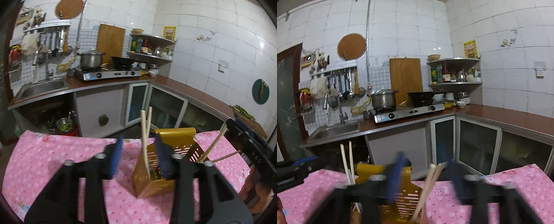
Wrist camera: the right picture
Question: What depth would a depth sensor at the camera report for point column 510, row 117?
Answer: 0.88 metres

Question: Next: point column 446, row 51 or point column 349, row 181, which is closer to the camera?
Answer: Point column 349, row 181

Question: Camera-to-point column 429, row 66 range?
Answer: 1.72 metres

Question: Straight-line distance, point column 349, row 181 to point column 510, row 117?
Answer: 1.19 metres

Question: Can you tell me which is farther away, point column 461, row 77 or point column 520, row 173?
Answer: Point column 461, row 77

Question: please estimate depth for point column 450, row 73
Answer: 1.61 metres

